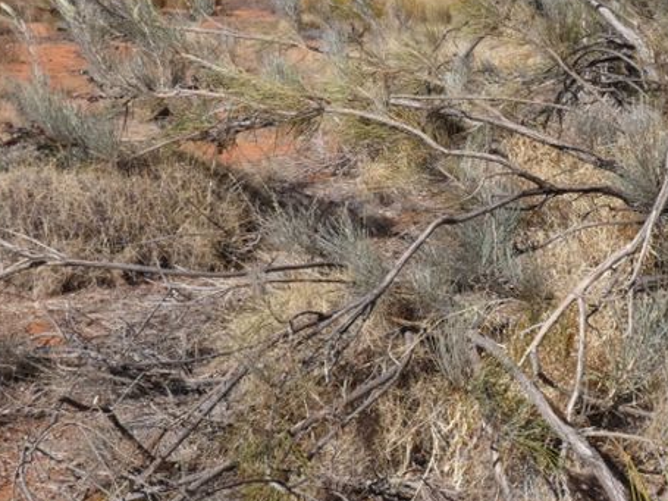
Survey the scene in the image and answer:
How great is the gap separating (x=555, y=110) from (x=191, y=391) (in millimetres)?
2565

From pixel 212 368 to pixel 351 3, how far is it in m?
2.99

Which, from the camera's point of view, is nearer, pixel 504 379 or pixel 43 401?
pixel 504 379

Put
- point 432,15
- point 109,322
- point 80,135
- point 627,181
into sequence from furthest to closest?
point 432,15 → point 80,135 → point 109,322 → point 627,181

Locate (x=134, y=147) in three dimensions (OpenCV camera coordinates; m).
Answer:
(-1.26, -0.67, 4.89)

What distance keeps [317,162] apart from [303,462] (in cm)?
372

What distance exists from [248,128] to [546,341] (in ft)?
5.33

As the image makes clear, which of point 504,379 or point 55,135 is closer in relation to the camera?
point 504,379

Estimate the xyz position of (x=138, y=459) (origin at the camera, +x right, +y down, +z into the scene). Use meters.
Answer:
(-0.60, 0.66, 2.40)

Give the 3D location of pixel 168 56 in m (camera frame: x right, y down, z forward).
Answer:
(-0.75, -0.90, 3.45)

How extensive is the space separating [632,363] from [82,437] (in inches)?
73.7

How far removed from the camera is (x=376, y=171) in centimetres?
474

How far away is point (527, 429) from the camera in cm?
194

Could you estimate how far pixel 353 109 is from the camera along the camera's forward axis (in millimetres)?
2766

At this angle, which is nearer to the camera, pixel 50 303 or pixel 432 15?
pixel 50 303

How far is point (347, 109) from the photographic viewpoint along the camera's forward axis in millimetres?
2628

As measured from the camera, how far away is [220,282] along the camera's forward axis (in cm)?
385

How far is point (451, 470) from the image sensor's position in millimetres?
2369

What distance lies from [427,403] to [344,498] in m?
0.49

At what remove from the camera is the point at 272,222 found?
3506 mm

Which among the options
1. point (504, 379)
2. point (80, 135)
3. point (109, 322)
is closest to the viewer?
point (504, 379)

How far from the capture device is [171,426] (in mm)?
2282

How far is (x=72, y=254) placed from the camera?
4.20 m
